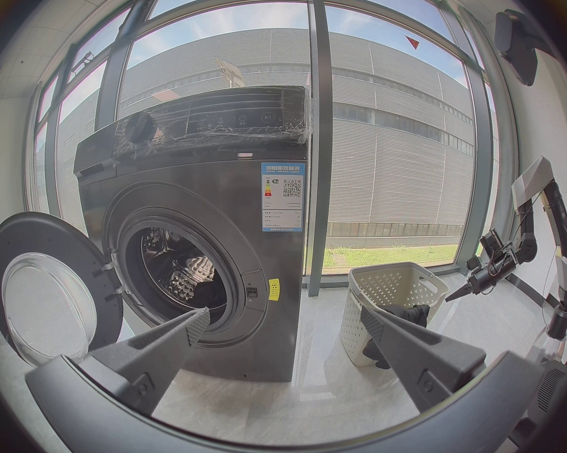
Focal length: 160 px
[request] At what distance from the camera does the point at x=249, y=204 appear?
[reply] 0.254 m
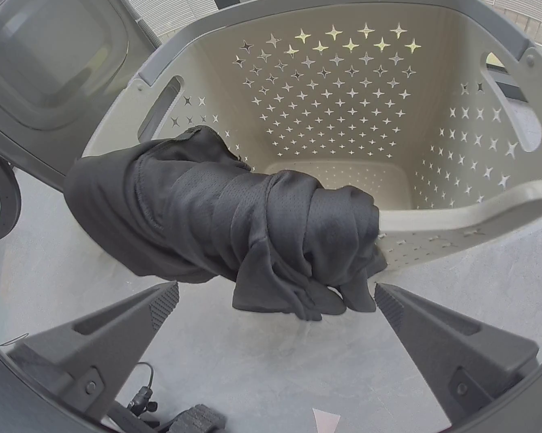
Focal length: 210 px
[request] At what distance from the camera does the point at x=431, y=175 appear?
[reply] 0.281 m
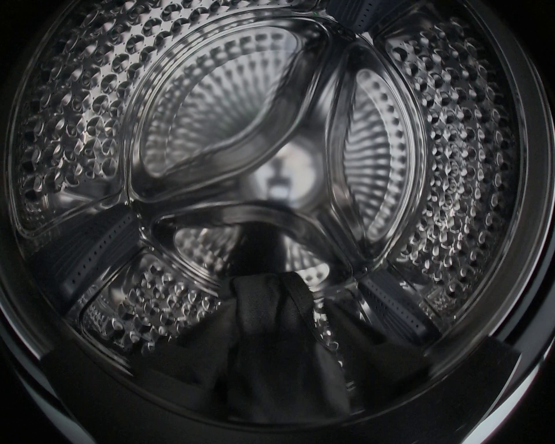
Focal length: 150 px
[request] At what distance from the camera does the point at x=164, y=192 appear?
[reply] 0.192 m
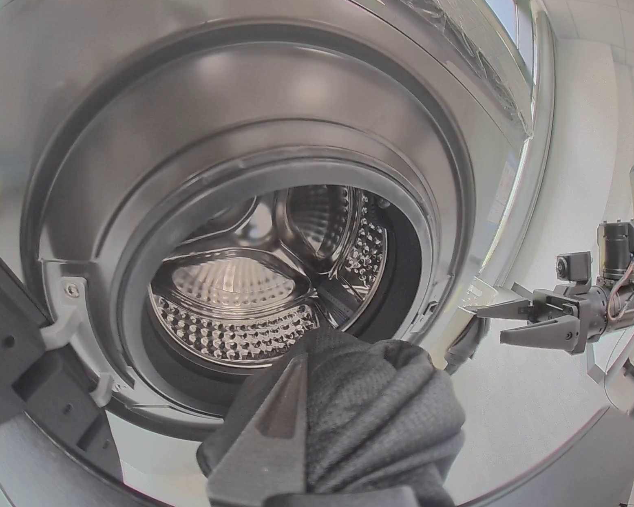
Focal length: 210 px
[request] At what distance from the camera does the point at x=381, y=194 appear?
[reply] 0.152 m
